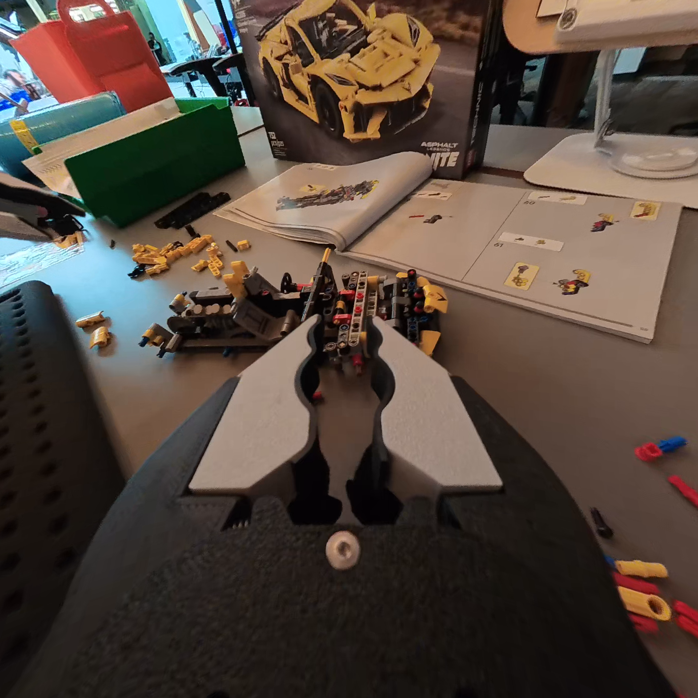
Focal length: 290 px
pixel 370,86 z-depth: 37.8 cm
pixel 297,562 z-depth: 4.8 cm
pixel 682,370 z-depth: 17.8 cm
pixel 588,32 z-depth: 24.1 cm
pixel 561,124 z-depth: 185.9 cm
pixel 238,22 z-depth: 43.4 cm
pixel 403,285 distance to camera: 23.8 cm
range pixel 238,22 to pixel 403,285: 51.8 cm
